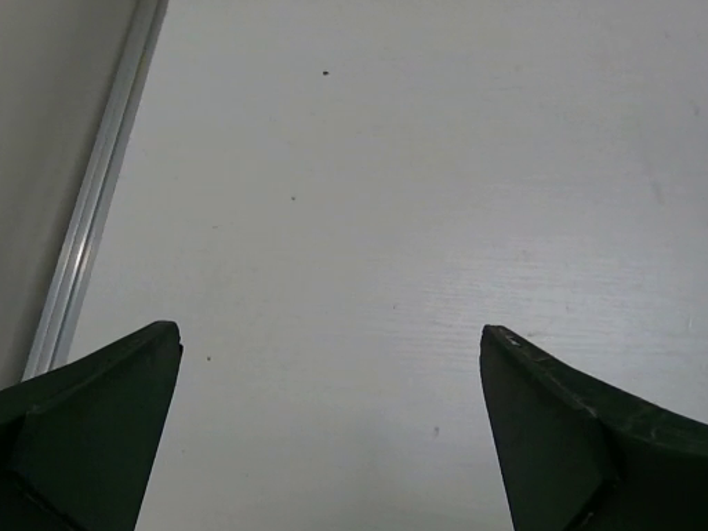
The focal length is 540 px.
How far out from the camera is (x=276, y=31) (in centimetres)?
42.9

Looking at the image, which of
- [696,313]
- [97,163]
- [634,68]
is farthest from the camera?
[97,163]

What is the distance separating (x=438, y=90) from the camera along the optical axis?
0.373m

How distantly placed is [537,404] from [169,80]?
0.423 metres

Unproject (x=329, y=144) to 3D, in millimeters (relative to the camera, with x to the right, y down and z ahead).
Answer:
(-17, -85, 379)

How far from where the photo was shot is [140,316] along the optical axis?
1.209ft

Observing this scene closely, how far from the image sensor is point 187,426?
332mm

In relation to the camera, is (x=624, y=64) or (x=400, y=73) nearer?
(x=624, y=64)

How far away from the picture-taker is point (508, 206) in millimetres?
332

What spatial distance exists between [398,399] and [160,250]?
0.653ft

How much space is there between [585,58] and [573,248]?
13.4 cm

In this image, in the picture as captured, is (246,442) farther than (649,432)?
Yes

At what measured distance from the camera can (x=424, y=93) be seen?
375 millimetres

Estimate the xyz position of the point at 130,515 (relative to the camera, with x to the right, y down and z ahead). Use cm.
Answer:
(-4.9, 5.5, 11.7)

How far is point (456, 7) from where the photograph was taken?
39.4 cm

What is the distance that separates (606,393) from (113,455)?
0.314 ft

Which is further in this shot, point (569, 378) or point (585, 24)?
point (585, 24)

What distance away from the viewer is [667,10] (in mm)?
353

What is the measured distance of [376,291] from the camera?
33.4 centimetres

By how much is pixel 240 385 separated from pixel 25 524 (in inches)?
10.12

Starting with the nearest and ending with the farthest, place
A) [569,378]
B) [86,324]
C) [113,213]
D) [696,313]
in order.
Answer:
[569,378] < [696,313] < [86,324] < [113,213]

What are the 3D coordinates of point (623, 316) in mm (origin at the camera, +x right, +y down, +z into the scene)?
(146, 28, 295)

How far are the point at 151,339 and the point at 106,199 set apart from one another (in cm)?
34.4
